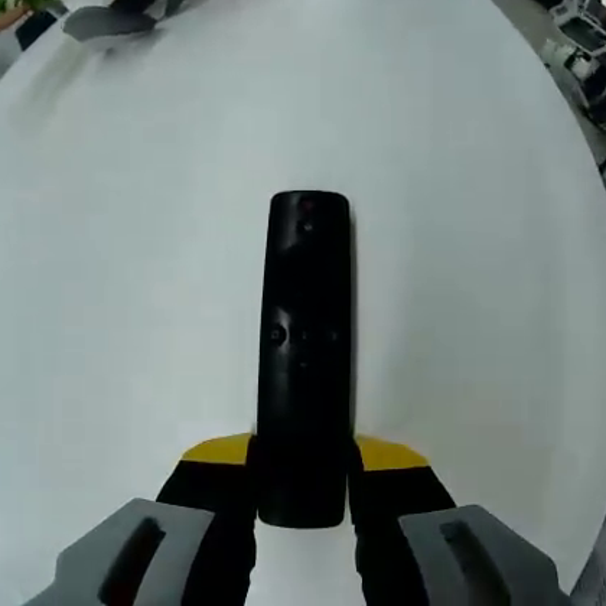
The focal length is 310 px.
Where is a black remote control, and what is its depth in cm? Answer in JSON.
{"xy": [303, 439], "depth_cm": 10.4}
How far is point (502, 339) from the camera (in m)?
0.13
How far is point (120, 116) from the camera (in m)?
0.19
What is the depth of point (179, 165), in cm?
16.7
